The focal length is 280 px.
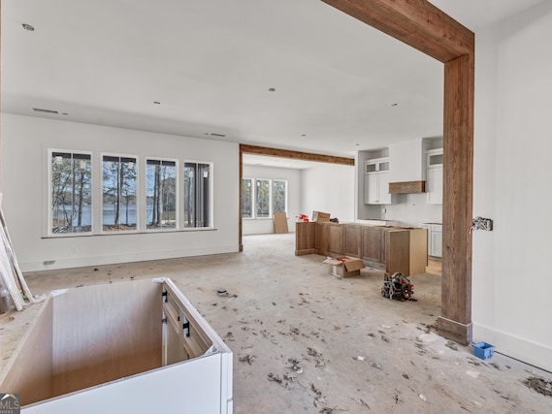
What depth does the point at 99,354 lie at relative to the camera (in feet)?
5.75

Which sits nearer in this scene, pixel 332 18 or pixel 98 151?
pixel 332 18

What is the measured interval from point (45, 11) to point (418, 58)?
11.3 feet

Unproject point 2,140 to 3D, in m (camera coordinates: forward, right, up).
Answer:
(4.83, -4.81, 1.18)

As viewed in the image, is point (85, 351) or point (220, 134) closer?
point (85, 351)

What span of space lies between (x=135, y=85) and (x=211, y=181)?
11.2 feet

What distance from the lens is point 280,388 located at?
1.97 m

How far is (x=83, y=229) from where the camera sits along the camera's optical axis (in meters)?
5.50

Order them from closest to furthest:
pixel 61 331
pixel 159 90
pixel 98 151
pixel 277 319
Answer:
1. pixel 61 331
2. pixel 277 319
3. pixel 159 90
4. pixel 98 151

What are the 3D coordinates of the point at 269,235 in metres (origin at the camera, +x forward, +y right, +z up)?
(11.19, -0.28, -1.11)

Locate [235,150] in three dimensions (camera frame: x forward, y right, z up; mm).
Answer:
(7247, -1059, 1449)

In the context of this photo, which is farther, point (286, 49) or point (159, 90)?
point (159, 90)

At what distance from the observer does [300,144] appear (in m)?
7.44

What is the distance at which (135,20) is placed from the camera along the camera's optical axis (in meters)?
2.36

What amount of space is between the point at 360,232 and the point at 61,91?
5.55 m

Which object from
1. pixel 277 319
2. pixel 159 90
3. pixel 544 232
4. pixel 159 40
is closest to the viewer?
pixel 544 232

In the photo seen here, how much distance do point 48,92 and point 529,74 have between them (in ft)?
17.8

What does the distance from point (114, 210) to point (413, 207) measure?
23.4 feet

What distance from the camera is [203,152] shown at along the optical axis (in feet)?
22.3

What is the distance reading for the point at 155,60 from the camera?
301 cm

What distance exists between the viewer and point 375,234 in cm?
553

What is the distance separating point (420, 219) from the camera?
288 inches

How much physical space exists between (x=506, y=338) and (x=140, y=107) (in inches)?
211
